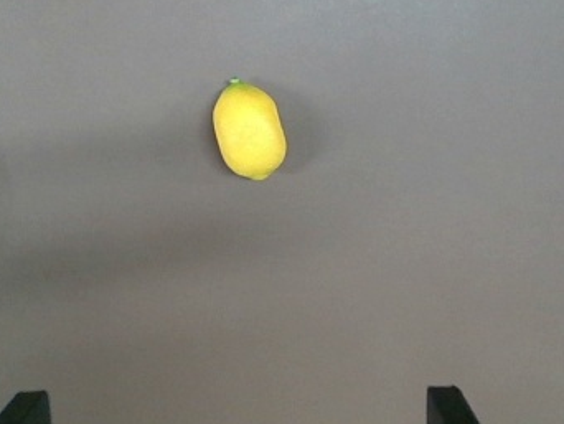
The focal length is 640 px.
Q1. Say whether the lemon is less than 0.54 metres from the pincer tips. Write 1 for yes and 0 for no.
A1. 1

